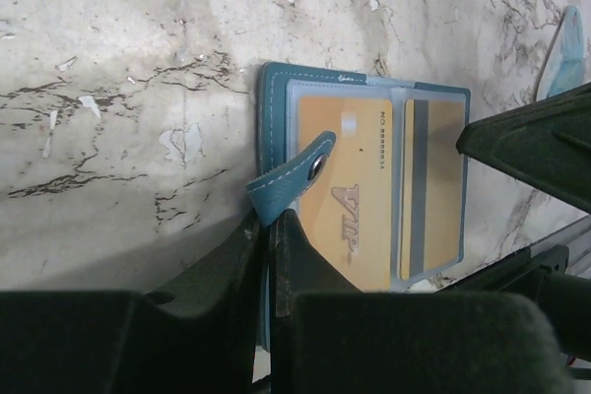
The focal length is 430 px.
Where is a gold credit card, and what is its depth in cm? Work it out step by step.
Position in the image: (432, 163)
Edge pixels: (429, 269), (435, 101)
Size in the image = √((435 − 429)² + (269 − 101)²) = 168 px
True size ≈ 9.1 cm
Depth = focal length × true size ÷ size in the image = 430 × 9.1 ÷ 168 = 23.3 cm
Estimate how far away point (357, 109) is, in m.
0.181
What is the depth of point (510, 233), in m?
0.333
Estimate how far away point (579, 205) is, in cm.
17.1
